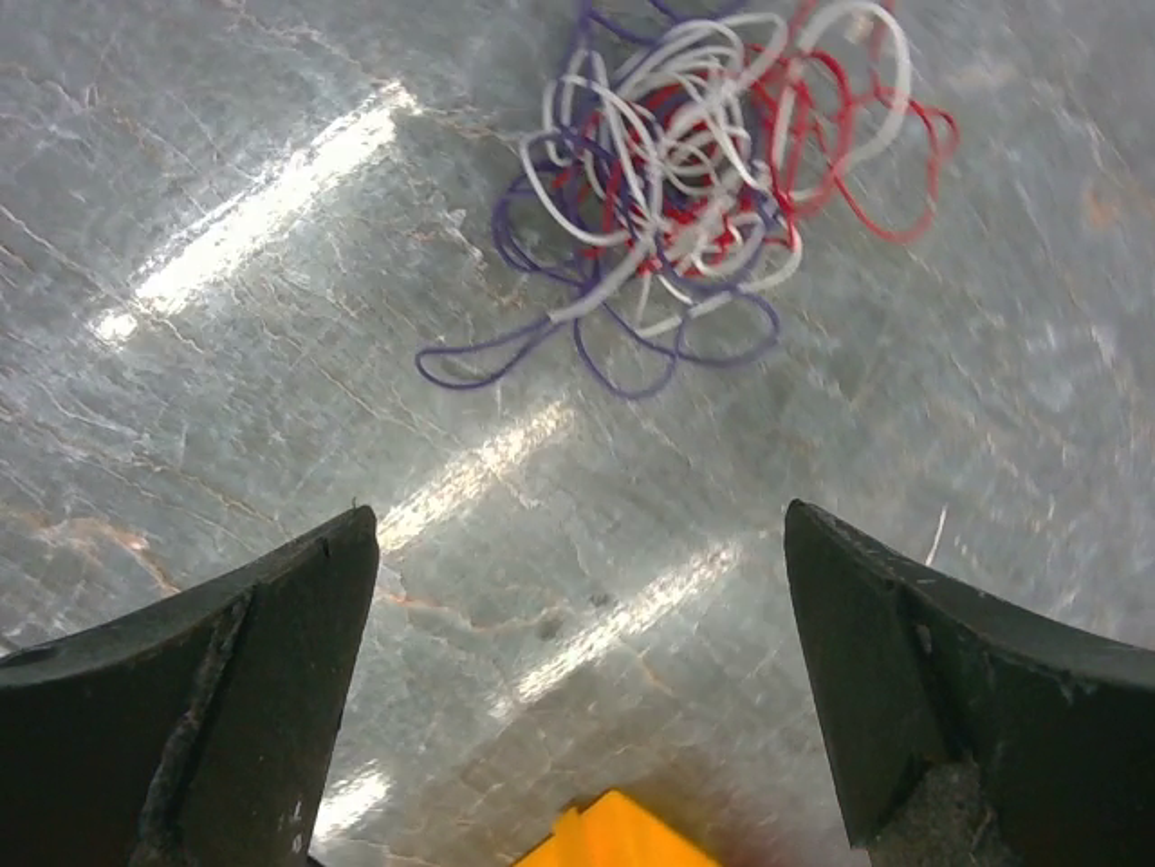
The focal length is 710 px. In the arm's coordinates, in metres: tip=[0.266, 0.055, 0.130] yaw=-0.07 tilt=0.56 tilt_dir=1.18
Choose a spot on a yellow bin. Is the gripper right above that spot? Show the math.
Yellow bin: pixel (616, 831)
Spot straight below the gripper: (519, 383)
Offset right in the image ≈ 0.036 m
Offset up in the image ≈ -0.215 m
Image right, in the arm's axes = (cos(yaw), sin(yaw)) = (cos(-0.07), sin(-0.07)) = (0.998, -0.070)
Image up, in the arm's axes = (-sin(yaw), cos(yaw)) = (0.070, 0.998)
Move = offset right × image right + offset up × image up = 0.036 × (0.998, -0.070) + (-0.215) × (0.070, 0.998) = (0.021, -0.217) m
Target = tip + move = (0.266, 0.055) + (0.021, -0.217) = (0.287, -0.162) m
Length of the move = √(0.021² + (-0.217)²) = 0.218 m
Lined up (within 0.02 m)? 0.218 ≥ 0.02, so no
